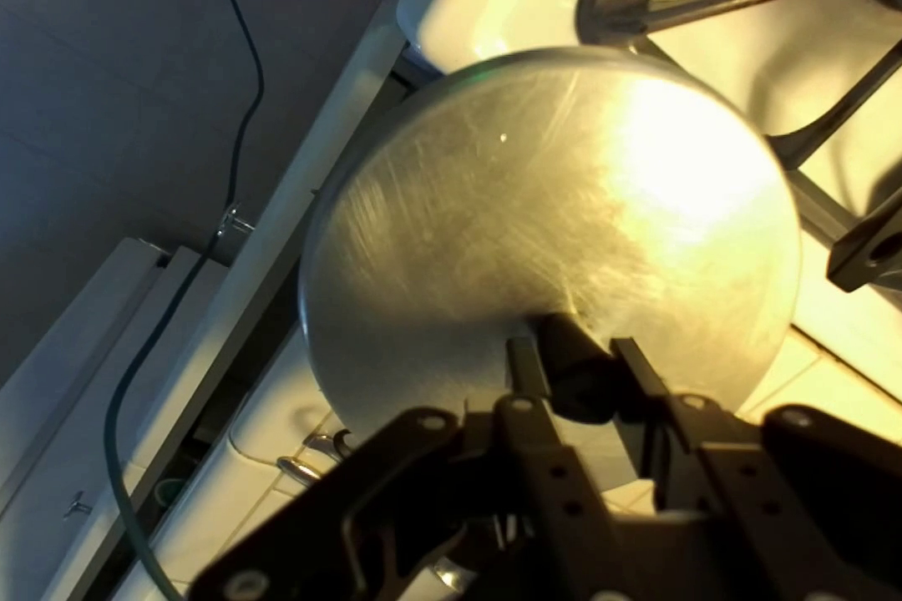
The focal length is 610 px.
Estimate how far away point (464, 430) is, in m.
0.126
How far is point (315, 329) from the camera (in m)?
0.179
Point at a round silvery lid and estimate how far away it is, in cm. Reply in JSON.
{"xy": [564, 186], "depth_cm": 16.2}
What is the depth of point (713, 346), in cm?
18.9
